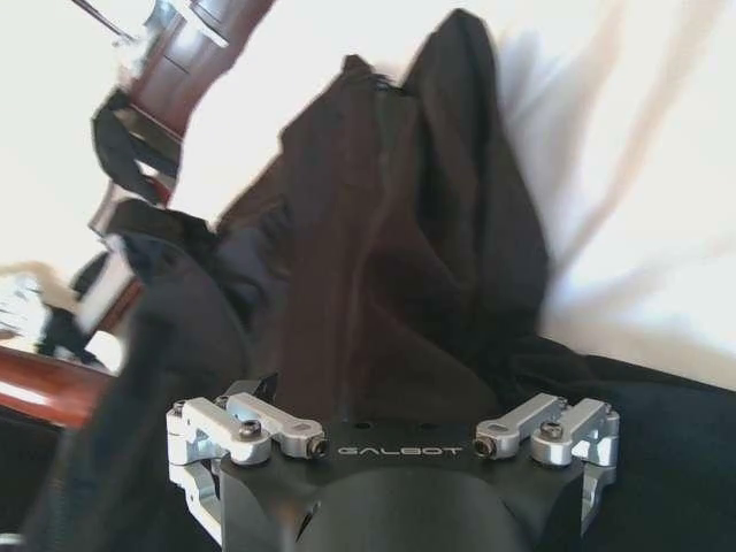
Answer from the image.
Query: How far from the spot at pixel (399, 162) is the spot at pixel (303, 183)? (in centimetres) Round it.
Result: 13 cm.
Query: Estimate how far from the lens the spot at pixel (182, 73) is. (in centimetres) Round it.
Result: 278 cm.
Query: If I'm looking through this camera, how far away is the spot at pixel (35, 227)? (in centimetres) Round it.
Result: 359 cm.
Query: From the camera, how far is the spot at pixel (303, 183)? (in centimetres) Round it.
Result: 40 cm.
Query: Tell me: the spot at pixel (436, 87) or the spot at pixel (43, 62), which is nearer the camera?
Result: The spot at pixel (436, 87).
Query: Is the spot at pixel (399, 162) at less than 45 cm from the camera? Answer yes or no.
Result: Yes.
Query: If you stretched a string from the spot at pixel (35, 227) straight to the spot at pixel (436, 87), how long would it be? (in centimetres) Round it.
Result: 424 cm.
